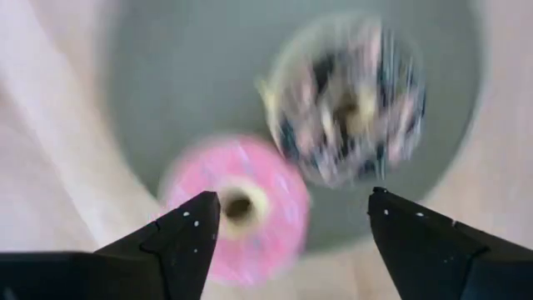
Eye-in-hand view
A speaker who always confuses left and right asks for 'the left one' of the pink donut seen at column 236, row 208 and the sprinkled dark brown donut seen at column 346, row 103 in this picture. Which do they actually want, the sprinkled dark brown donut seen at column 346, row 103 or the pink donut seen at column 236, row 208?
Options: the sprinkled dark brown donut | the pink donut
the sprinkled dark brown donut
In a left-right flipped copy of this picture, which side would the pink donut seen at column 236, row 208 be on relative to the sprinkled dark brown donut seen at column 346, row 103, right or left?
Options: right | left
right
